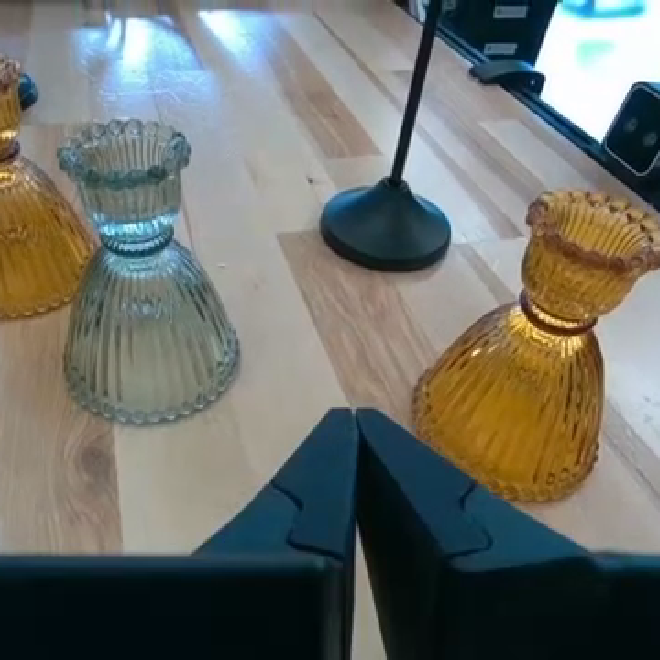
| the mid-table amber holder located at x=15, y=237 L-R distance from jaws | Left 5.3 inches |
| the black candlestick located at x=382, y=226 alignment move from the gripper's centerline | Right 1.2 inches, up 0.1 inches |
| gripper advance to level with the mid-table amber holder located at x=15, y=237 | 6.2 inches |
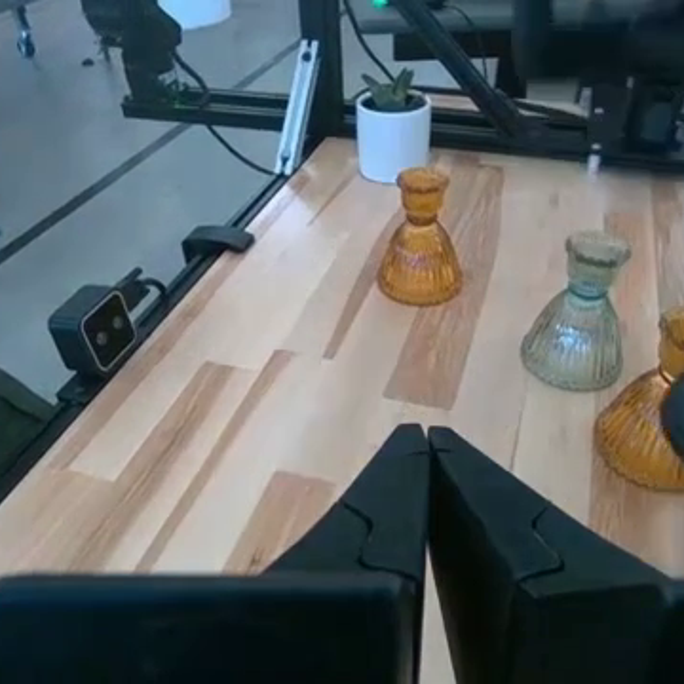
| gripper advance to level with the amber candle stick holder located at x=418, y=268 | 14.3 inches |
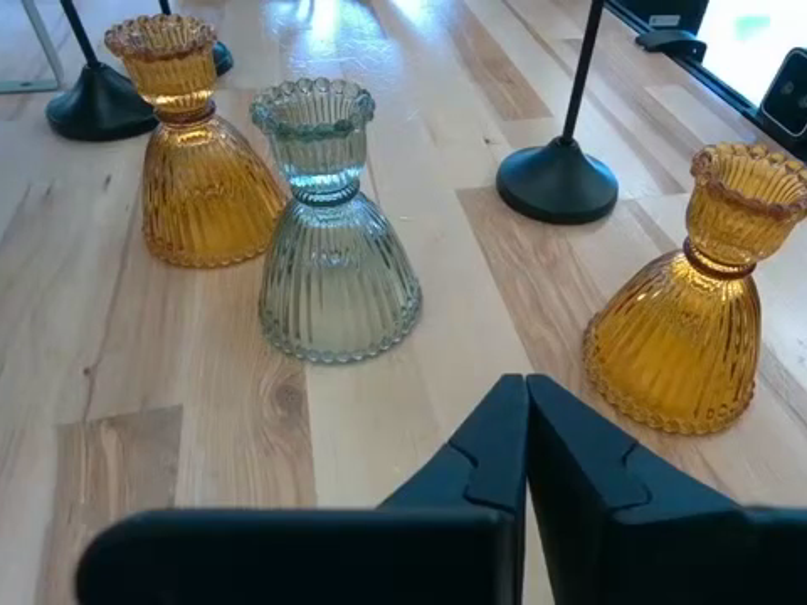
| gripper advance to level with the mid-table amber holder located at x=673, y=335 | 3.5 inches |
